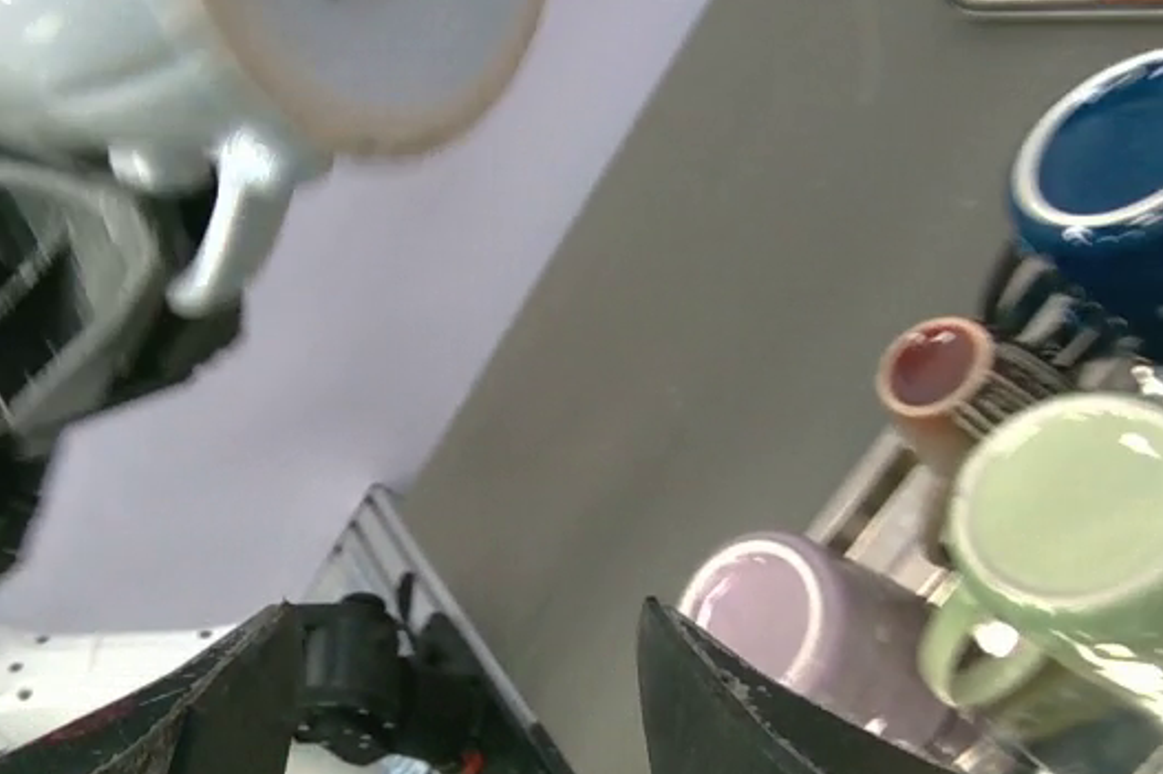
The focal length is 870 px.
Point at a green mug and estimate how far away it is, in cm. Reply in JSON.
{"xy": [1073, 510], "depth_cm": 26.4}
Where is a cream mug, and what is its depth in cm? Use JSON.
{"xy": [171, 73], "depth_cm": 13.2}
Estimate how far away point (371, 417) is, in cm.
80.4
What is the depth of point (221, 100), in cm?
13.4
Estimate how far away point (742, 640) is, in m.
0.348
